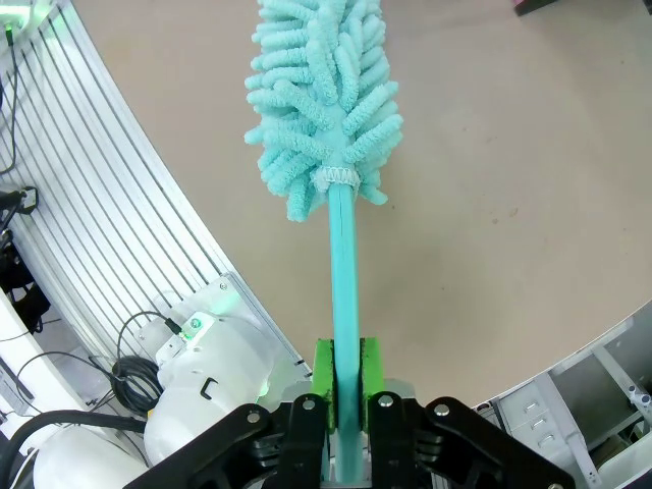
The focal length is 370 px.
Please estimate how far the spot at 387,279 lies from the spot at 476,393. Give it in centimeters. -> 21.3 centimeters
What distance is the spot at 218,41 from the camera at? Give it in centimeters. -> 31.6 centimeters
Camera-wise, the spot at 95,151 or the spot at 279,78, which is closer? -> the spot at 279,78
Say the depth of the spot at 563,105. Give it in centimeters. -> 30.0 centimeters
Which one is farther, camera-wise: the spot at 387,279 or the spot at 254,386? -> the spot at 254,386
